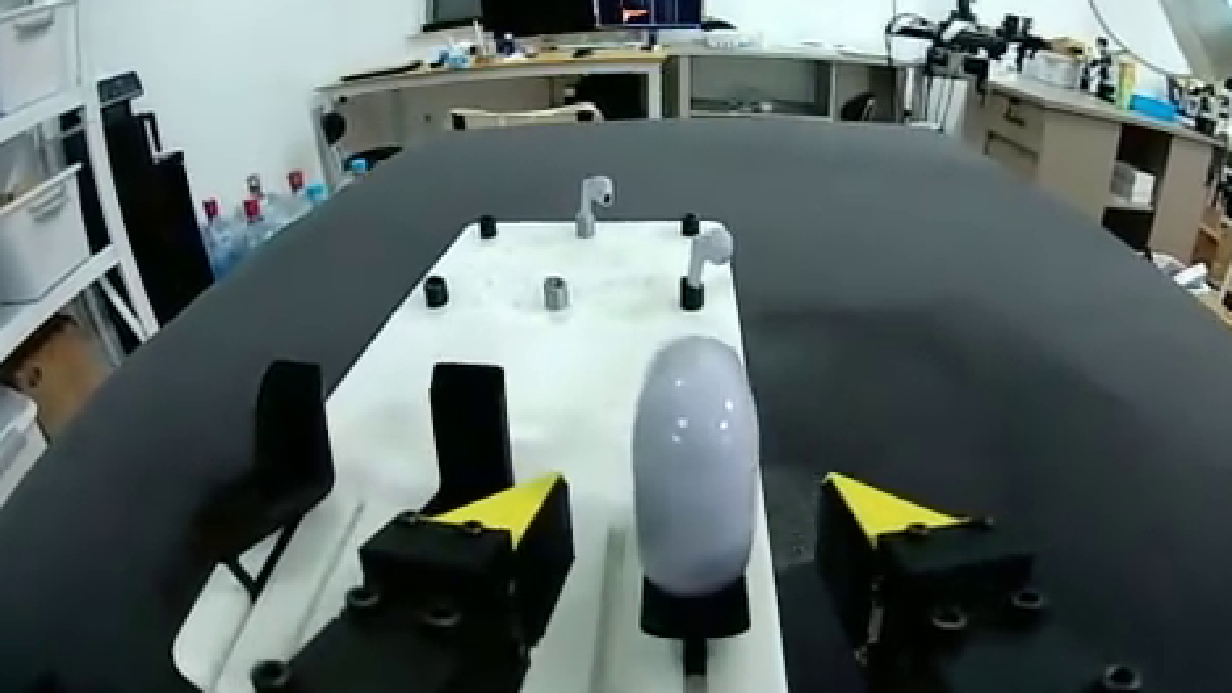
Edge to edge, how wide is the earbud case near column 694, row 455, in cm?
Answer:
2.2
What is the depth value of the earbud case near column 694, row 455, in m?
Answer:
0.089
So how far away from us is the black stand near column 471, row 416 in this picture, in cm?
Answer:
13.2
